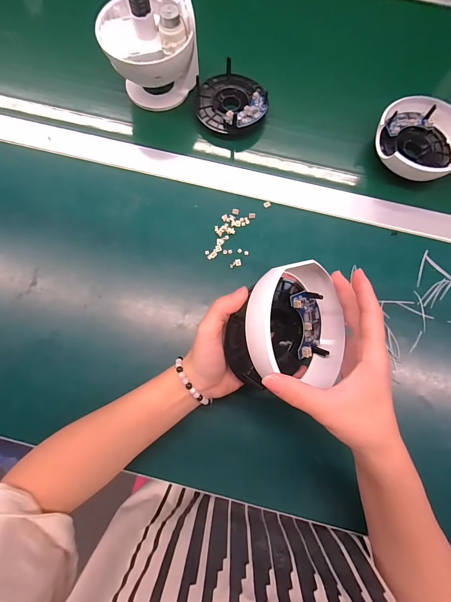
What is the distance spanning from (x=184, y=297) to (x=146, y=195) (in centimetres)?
15.2

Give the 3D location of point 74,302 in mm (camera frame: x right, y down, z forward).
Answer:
(-180, 2, 339)

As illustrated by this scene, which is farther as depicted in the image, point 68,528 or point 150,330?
point 150,330

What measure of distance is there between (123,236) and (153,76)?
0.210m

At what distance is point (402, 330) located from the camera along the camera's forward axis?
333mm

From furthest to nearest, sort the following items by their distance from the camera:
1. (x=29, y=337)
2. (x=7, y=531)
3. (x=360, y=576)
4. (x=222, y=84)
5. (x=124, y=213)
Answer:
(x=222, y=84) → (x=124, y=213) → (x=29, y=337) → (x=360, y=576) → (x=7, y=531)

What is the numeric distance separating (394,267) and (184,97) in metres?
0.380

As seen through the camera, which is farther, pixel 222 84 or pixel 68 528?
pixel 222 84

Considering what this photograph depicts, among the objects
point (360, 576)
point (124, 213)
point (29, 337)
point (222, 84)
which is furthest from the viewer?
point (222, 84)

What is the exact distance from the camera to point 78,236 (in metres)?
0.365

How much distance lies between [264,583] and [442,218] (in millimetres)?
463

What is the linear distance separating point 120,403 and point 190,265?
0.568ft

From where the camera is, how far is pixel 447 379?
0.323 meters

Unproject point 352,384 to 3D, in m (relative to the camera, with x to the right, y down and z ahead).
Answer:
(0.089, 0.058, 0.200)

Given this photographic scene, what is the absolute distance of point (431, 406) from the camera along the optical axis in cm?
31.7

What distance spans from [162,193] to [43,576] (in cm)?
38.3

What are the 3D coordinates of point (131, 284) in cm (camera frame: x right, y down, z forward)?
(-11.5, -2.1, 34.6)

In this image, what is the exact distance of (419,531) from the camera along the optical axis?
0.685 feet

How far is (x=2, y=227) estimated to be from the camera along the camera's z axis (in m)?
0.364

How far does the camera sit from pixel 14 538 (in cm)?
19.9

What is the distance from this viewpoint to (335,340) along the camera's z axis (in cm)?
27.4

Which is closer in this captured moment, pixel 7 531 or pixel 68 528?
pixel 7 531

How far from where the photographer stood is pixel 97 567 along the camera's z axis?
21.0cm
